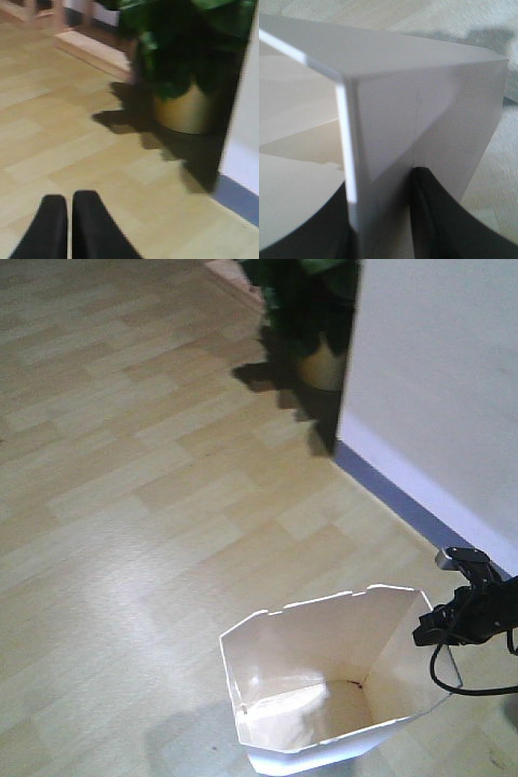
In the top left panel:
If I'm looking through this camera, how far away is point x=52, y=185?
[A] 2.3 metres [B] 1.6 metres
[B]
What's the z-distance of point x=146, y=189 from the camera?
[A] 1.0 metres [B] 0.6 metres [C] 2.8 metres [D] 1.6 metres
[D]
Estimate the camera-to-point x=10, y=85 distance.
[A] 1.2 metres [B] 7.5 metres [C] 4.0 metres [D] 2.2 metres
[D]
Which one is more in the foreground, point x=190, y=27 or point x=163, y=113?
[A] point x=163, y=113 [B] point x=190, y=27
[B]
